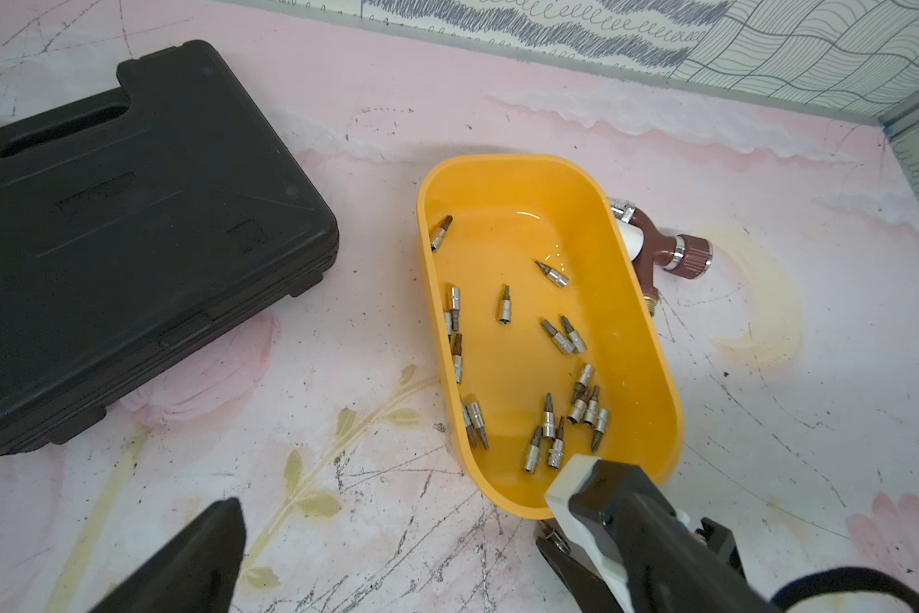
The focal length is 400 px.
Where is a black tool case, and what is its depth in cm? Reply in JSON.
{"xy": [80, 240], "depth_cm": 23.3}
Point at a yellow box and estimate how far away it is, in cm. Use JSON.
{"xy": [529, 210], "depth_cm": 37.6}
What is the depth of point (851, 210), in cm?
49.8
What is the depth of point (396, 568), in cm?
26.6
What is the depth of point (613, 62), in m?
0.514
